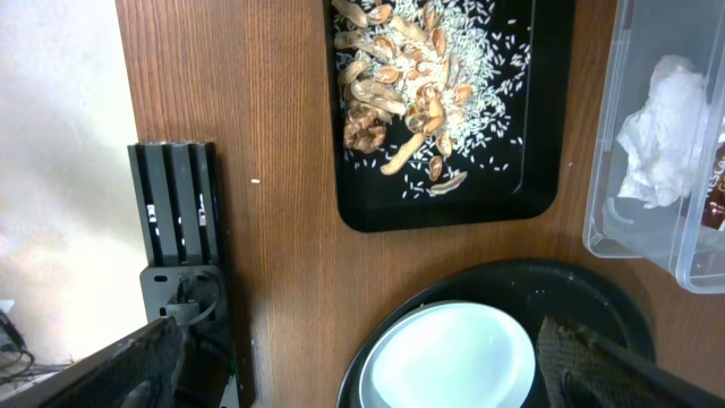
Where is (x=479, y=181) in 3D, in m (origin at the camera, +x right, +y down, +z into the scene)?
(0.108, -0.022, 0.341)

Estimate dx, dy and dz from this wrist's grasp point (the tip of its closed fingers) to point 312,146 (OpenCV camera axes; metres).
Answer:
(-0.043, -0.084, 0.220)

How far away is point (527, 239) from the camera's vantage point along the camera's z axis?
366 mm

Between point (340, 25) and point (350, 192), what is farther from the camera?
point (350, 192)

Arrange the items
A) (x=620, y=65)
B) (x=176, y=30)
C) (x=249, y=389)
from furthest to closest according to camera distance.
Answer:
1. (x=249, y=389)
2. (x=620, y=65)
3. (x=176, y=30)

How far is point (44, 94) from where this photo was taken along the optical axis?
0.28 metres

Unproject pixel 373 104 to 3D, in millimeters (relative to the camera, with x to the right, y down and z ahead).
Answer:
(8, -83, 302)

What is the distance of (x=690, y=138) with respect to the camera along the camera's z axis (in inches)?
12.29

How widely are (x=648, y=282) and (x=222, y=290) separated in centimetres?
44.3

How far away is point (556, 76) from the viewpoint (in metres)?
0.30

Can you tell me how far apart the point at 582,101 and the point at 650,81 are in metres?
0.05

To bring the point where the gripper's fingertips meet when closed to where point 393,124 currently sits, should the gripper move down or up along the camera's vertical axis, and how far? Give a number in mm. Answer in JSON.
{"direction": "up", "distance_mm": 103}

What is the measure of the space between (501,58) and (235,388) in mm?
385

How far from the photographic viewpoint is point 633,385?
6.3 cm

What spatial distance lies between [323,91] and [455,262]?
0.20 meters

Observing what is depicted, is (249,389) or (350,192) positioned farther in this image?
(249,389)

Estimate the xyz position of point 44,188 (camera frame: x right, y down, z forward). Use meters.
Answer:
(-0.266, -0.014, 0.304)

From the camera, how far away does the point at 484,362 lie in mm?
396

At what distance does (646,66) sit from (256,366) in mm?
459

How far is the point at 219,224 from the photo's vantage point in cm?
31.6

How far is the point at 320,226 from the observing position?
33.7 cm

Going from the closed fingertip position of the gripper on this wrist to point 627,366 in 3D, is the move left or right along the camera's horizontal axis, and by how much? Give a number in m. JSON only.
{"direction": "right", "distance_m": 0.049}

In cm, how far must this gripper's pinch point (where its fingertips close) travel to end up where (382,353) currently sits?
30.6

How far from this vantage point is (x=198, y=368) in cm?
29.4

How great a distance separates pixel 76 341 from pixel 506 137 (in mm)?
446

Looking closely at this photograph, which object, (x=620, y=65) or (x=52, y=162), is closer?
(x=52, y=162)

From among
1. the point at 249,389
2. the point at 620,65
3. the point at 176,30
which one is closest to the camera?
the point at 176,30
